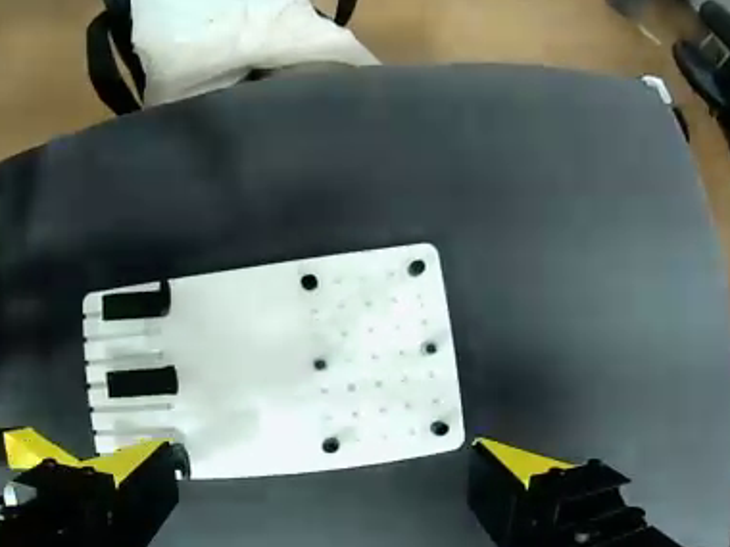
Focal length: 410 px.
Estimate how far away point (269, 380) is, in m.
0.294
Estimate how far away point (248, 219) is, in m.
0.319
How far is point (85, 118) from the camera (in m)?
1.172
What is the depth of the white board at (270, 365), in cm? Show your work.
Real size ≈ 15.7 cm
Edge pixels: (257, 268), (285, 473)
Size in the image = √((285 - 257)² + (473 - 268)²) = 207 px
Depth = focal length × real size / size in the image = 410 × 15.7 / 207 = 31.1 cm
